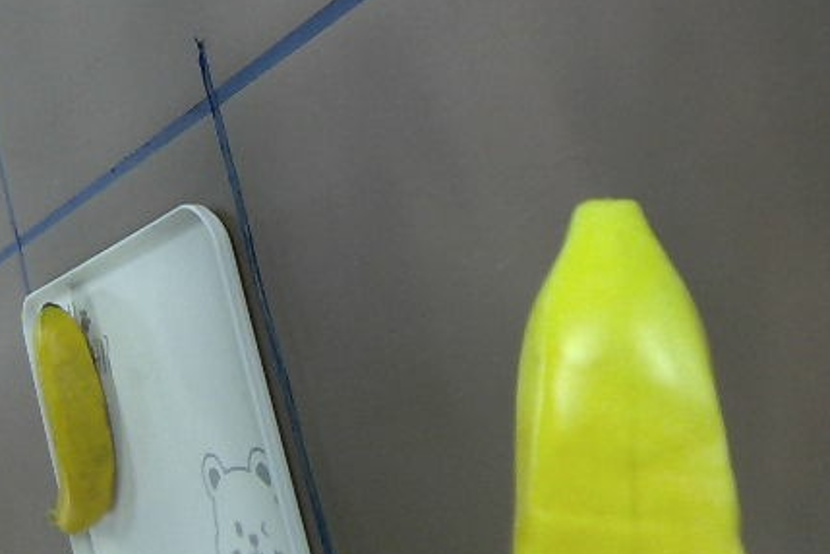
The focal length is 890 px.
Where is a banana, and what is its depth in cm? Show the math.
Location: (72, 394)
Endpoints: (65, 312), (88, 528)
Size in pixels = √((88 - 65)² + (528 - 312)²) = 217 px
Actual size ≈ 17.0 cm
Distance = focal length · actual size / size in pixels = 890 · 17.0 / 217 = 69.7 cm
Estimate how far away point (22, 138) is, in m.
0.776
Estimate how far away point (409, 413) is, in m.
0.446
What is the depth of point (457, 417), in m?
0.421
